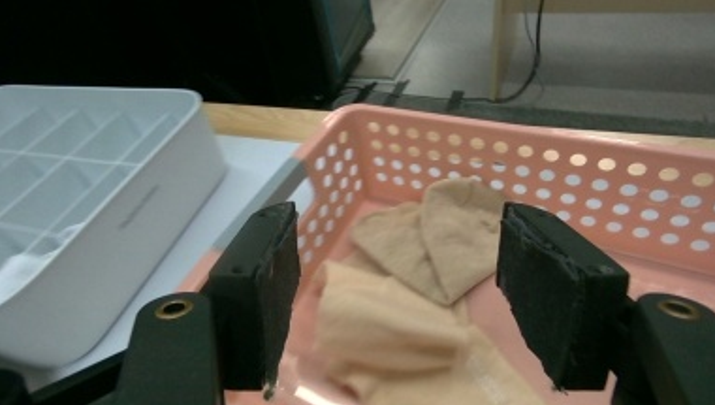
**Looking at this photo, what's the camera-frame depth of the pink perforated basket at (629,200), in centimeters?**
around 23.6 centimeters

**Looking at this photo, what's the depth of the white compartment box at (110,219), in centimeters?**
around 28.1 centimeters

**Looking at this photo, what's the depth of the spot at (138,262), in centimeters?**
around 31.1 centimeters

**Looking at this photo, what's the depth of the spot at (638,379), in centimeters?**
around 6.2 centimeters

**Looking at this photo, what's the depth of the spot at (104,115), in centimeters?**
around 43.2 centimeters

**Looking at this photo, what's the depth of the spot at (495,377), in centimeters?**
around 21.9 centimeters

